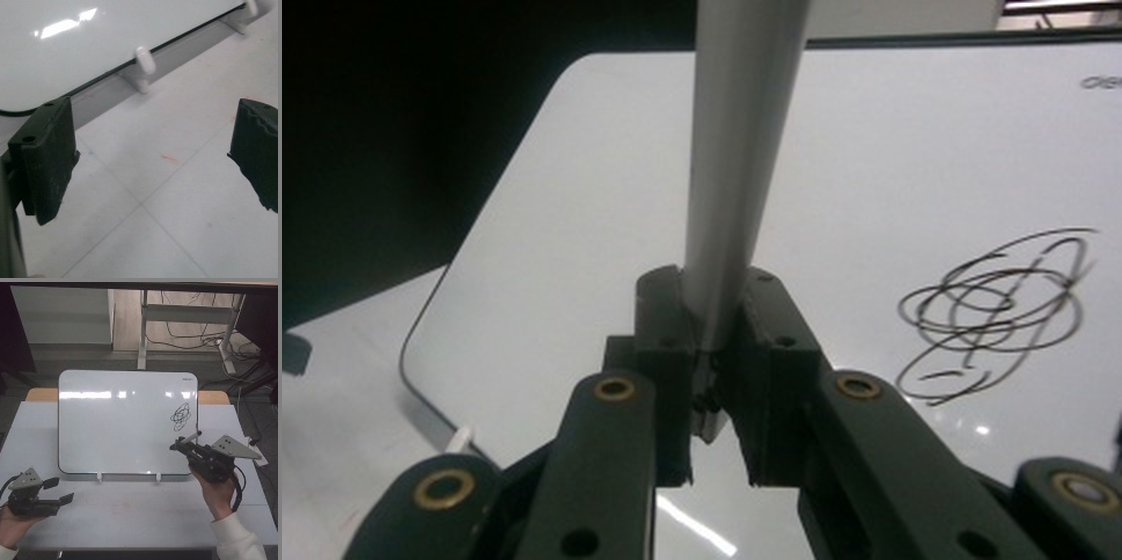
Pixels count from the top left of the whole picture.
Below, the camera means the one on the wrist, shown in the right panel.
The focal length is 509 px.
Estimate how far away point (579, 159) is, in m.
0.368
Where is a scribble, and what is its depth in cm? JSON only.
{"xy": [1001, 304], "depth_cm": 19.2}
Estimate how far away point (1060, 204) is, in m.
0.195
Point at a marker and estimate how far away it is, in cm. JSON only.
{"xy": [743, 150], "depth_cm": 6.7}
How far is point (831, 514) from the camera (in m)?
0.069
